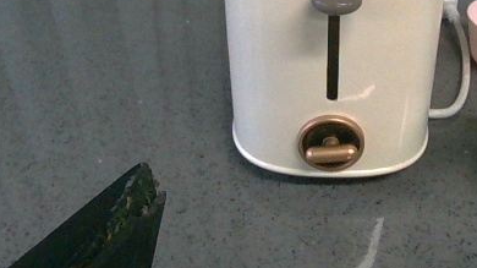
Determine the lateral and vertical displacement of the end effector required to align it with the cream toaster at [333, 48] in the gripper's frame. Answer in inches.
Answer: right by 0.2 inches / down by 2.0 inches
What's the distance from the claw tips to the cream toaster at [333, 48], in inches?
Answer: 6.3 inches
